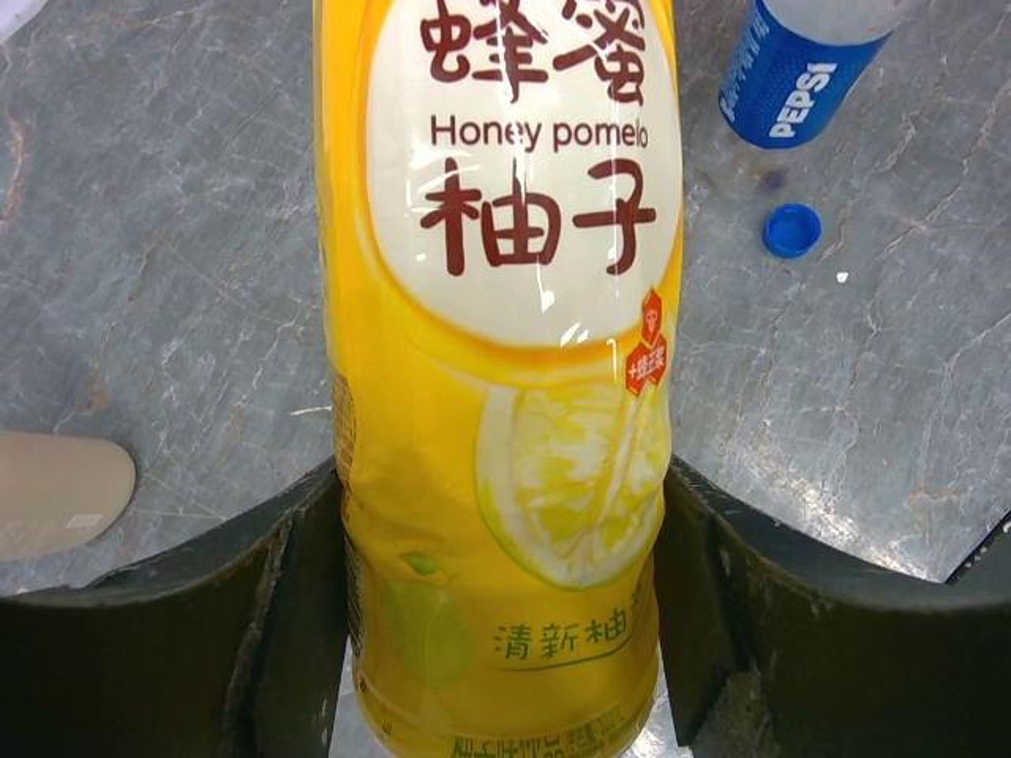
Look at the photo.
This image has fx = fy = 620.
If the yellow-orange juice bottle near (x=499, y=135) were picked up and set down right beside the blue cap near (x=792, y=232), would it have moved mostly away from the camera or toward the camera?
[a] toward the camera [b] away from the camera
b
Rotate the picture 270 degrees clockwise. Does the blue cap near (x=792, y=232) end up above or below the yellow-orange juice bottle near (x=499, y=135)?
[a] above [b] below
a
If a grayscale depth render shows close things white and distant things black, which would be whiter, the blue cap near (x=792, y=232) or the yellow-orange juice bottle near (x=499, y=135)?
[a] the blue cap [b] the yellow-orange juice bottle
b
To separate the blue cap near (x=792, y=232) from the yellow-orange juice bottle near (x=499, y=135) by inserting the gripper between them, on which side of the blue cap near (x=792, y=232) does it enter in the image, right or left?
[a] right [b] left
b
